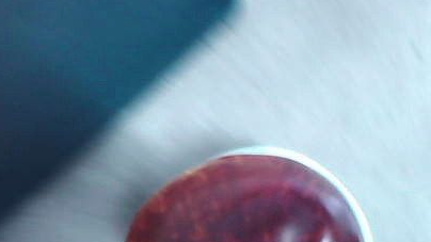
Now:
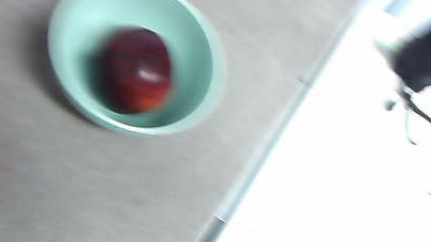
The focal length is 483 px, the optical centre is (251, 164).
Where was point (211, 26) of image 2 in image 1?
[351, 173]
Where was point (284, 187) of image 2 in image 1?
out of view
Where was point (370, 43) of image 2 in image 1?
out of view
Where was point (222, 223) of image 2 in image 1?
out of view
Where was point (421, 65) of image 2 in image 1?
out of view
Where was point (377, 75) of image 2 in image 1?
out of view
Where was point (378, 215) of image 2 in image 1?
out of view
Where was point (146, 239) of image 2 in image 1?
out of view
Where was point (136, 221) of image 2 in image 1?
out of view
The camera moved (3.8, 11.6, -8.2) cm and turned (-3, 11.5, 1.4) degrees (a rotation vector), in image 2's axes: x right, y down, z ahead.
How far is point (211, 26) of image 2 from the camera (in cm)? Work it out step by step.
In image 1: (351, 173)
Lens distortion: small
With the camera's turn undone = (351, 173) rotated by (3, -11.5, -1.4) degrees = (253, 146)
Disparity in y = 146 - 26 = 120 px
Pixels from centre = 146 - 164 = -18 px
Depth = (focal length * move down - pixels from centre * move ahead) / disparity = (483 * 11.6 - (-18) * (-8.2)) / 120 = (5602.8 - 147.6) / 120 = 5455.2 / 120 = 45.5 cm
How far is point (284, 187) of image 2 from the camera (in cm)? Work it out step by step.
In image 1: out of view, so can't triangulate
Depth by eye ~ 44.3 cm
